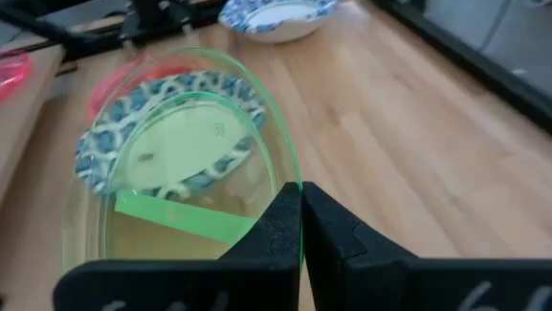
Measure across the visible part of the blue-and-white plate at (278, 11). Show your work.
Real span ≈ 17.3 cm
Edges: (218, 18), (337, 4)
Span in the image = √((337 − 218)² + (18 − 4)²) = 120 px
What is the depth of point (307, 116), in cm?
33.6
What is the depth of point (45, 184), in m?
0.326
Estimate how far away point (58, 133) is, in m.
0.389
